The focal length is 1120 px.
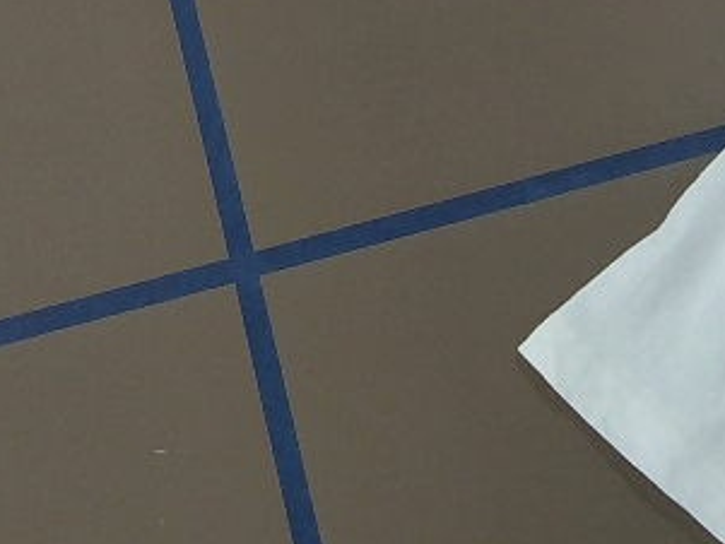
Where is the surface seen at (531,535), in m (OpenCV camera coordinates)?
(0.062, 0.096, 0.417)

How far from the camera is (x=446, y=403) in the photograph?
42.8 centimetres

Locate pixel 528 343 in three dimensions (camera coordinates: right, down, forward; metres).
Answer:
(0.064, 0.027, 0.430)

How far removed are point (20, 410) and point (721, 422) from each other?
0.264 meters

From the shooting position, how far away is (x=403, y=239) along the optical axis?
442 mm

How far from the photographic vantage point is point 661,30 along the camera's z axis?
45.0 centimetres

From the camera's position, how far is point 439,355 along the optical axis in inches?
17.01

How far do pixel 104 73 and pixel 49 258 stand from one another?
0.079m

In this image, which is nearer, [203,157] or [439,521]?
[439,521]

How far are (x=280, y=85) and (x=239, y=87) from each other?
1.7 cm

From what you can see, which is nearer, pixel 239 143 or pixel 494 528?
pixel 494 528

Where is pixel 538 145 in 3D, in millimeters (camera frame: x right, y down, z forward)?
(71, -51, 445)

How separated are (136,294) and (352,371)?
0.090 metres

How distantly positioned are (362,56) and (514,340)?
13.1 centimetres

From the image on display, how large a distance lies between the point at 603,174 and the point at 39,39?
238mm

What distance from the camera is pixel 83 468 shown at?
0.433 metres

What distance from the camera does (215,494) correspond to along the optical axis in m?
0.428

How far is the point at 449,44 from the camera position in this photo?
0.455m

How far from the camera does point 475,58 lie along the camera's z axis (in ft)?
1.487

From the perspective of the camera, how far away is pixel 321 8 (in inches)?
18.18

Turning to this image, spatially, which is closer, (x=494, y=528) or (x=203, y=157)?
(x=494, y=528)
